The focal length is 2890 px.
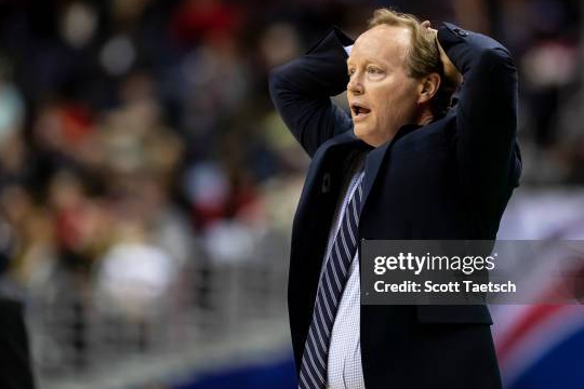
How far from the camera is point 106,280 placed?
1986cm

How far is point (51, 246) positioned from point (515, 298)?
5.16 m

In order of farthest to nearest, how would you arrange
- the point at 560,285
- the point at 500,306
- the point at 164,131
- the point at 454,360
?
the point at 164,131 → the point at 500,306 → the point at 560,285 → the point at 454,360

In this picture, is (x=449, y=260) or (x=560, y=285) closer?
(x=449, y=260)

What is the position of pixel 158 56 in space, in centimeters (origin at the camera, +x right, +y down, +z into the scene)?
(-116, -119, 2501)

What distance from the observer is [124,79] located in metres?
24.3

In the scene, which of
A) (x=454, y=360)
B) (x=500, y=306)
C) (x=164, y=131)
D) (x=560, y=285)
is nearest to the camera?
(x=454, y=360)

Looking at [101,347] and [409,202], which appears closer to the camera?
[409,202]

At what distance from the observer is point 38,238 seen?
20.8 metres

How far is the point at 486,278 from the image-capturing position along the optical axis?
7486 mm

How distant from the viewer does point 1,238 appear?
67.8 feet

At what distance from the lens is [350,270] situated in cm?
764

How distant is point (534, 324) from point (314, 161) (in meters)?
9.56

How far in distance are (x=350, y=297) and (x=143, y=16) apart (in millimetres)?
18514

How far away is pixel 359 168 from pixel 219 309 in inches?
454

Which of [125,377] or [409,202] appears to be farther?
[125,377]

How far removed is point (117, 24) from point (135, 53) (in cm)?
100

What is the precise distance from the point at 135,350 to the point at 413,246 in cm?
1224

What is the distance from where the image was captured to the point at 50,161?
22757 mm

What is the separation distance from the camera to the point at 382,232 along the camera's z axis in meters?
7.48

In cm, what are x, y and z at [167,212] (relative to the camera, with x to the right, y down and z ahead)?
(-91, 13, 2105)

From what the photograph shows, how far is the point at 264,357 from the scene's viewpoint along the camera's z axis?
18.7 metres

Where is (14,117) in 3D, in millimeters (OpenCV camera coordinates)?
(-2320, -647, 24165)
